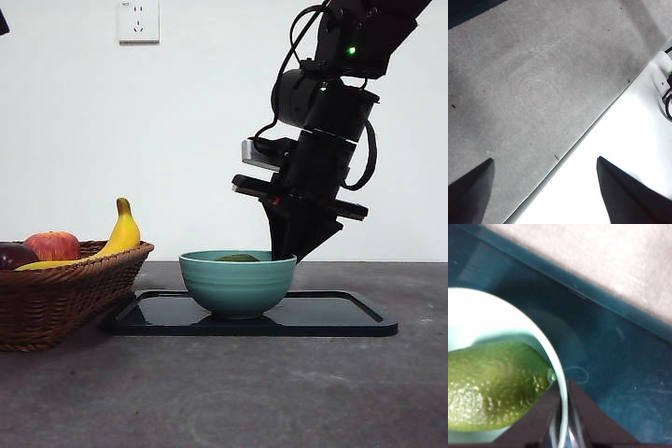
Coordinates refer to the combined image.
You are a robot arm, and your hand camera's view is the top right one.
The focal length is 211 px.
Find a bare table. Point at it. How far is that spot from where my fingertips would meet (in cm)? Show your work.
Where the fingertips would meet: at (548, 163), depth ≈ 12.3 cm
Bare table: at (533, 84), depth ≈ 32.3 cm
Forward = object depth - fingertip depth = 32.3 - 12.3 = 20.0 cm
Right of the fingertips ≈ -2.0 cm
Down from the fingertips ≈ -7.3 cm
Total distance = sqrt(forward^2 + right^2 + down^2) = sqrt(20.0^2 + (-2.0)^2 + (-7.3)^2) = 21.4 cm
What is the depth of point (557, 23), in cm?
36.7
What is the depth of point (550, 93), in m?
0.33
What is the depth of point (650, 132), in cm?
41.9
